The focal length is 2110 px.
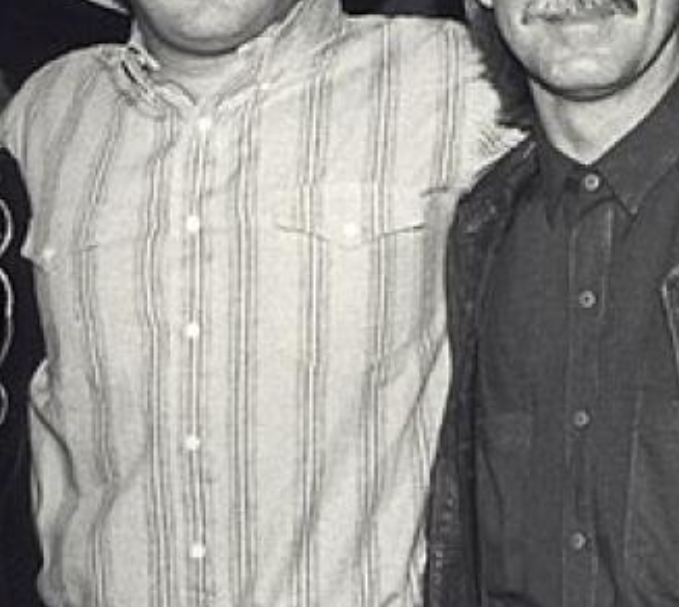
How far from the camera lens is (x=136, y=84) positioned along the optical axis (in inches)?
80.2

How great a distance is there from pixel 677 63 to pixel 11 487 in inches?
30.6

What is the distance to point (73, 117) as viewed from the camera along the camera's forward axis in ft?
6.86

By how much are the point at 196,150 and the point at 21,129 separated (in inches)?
9.2

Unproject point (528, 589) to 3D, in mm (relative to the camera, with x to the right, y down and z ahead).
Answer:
(156, 236, 1753)

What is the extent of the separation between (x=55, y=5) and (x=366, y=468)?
2.01 ft

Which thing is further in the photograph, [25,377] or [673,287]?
[25,377]

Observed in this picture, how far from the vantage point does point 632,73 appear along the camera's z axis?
5.75 ft

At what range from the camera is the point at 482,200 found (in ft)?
6.17

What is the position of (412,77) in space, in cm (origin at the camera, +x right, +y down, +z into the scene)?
(7, -21, 202)

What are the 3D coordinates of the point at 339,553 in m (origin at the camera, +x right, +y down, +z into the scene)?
(0.00, 0.23, 1.94)

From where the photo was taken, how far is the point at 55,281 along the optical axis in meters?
2.03

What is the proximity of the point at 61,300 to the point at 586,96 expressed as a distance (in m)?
0.57

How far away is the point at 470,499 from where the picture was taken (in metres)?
1.83

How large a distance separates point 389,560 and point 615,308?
0.36 m

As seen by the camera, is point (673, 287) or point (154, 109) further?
point (154, 109)

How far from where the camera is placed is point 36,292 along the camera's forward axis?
2.06 metres

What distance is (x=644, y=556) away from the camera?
66.5 inches

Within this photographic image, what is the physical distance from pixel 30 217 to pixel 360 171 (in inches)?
13.6

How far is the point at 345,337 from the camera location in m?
1.95
